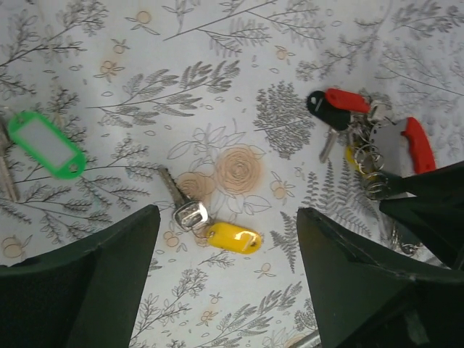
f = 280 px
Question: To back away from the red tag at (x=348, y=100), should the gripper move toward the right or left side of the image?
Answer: left

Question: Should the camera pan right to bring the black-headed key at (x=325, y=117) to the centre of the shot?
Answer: yes

